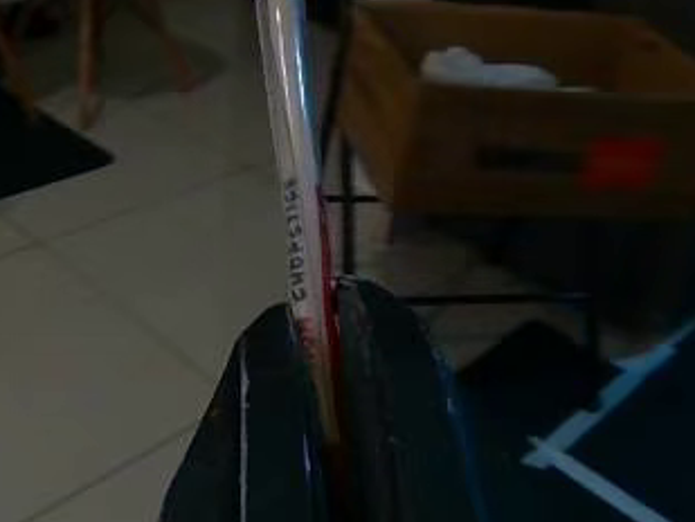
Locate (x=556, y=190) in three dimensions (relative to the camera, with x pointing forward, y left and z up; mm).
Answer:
(1137, -249, 88)

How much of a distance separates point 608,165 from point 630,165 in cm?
2.8

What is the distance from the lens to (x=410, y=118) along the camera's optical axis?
1.051 meters

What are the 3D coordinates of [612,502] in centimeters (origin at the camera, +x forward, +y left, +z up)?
(129.0, -34.7, -31.7)

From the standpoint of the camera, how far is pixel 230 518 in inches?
2.97

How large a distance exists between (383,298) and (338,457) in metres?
0.022

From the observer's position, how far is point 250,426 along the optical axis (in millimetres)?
80

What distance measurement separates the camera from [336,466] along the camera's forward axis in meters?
0.080

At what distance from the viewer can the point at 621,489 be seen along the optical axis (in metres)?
1.314

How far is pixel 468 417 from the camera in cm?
7.8

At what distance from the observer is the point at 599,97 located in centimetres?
106.7

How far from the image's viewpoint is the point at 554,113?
3.500 ft

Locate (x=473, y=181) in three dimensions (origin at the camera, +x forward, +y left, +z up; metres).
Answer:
(1.109, -0.147, 0.097)

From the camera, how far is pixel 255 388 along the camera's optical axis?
0.085 m

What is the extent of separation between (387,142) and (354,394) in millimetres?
1050
